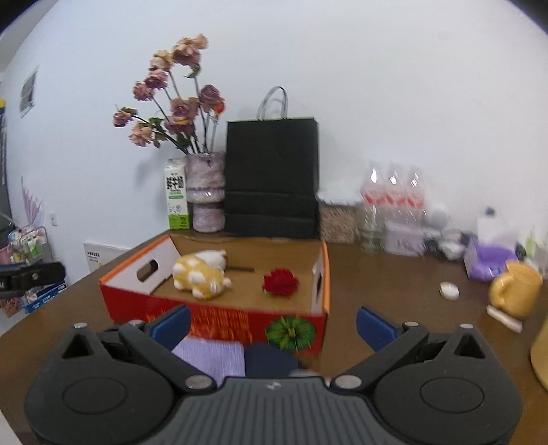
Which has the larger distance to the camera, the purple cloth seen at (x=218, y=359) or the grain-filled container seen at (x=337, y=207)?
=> The grain-filled container
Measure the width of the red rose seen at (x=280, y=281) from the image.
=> 6 centimetres
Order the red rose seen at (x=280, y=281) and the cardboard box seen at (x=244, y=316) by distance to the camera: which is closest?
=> The cardboard box
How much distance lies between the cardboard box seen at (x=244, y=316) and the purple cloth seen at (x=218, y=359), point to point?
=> 6 centimetres
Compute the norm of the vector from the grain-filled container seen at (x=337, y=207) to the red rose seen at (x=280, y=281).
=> 30 centimetres
